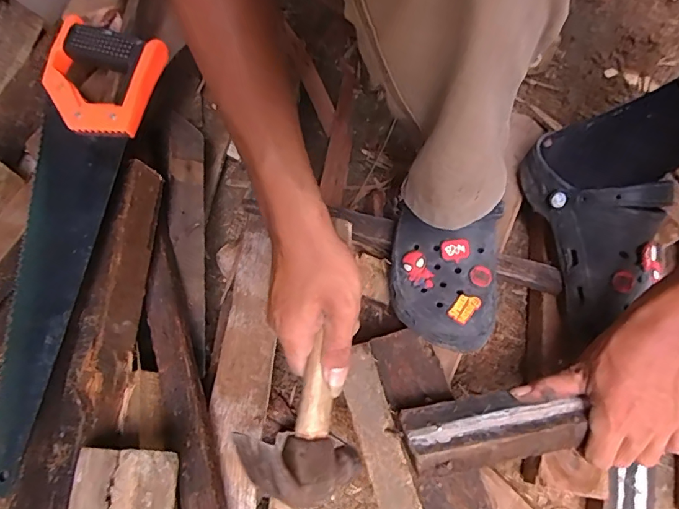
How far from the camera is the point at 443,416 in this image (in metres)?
0.40

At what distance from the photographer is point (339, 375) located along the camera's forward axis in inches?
13.22

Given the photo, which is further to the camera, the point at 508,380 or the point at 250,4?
the point at 508,380

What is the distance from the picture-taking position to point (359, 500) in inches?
18.18

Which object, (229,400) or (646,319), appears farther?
(229,400)

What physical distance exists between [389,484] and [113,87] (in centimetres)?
46.5

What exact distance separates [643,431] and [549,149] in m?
0.30

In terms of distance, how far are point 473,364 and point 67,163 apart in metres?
0.47

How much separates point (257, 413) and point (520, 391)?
23.8 centimetres

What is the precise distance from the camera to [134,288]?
0.40m

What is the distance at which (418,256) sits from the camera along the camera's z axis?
47.1 centimetres

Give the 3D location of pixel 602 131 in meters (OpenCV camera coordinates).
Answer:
(0.264, -0.123, 0.489)

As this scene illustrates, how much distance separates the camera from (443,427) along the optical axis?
0.39m

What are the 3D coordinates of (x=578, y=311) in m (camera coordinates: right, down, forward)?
(0.238, 0.059, 0.471)

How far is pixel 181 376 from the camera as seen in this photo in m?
0.39

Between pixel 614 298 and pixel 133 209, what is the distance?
0.46 m

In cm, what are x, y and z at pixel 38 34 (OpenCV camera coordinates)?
(-37.8, -27.3, 55.9)

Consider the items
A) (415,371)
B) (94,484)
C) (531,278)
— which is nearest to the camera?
(94,484)

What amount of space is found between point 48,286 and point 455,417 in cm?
36.1

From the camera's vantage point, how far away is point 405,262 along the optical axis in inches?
18.73

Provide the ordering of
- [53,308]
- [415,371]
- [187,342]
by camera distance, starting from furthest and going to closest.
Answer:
1. [415,371]
2. [187,342]
3. [53,308]

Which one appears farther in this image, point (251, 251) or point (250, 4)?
point (251, 251)

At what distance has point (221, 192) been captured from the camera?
0.60 meters
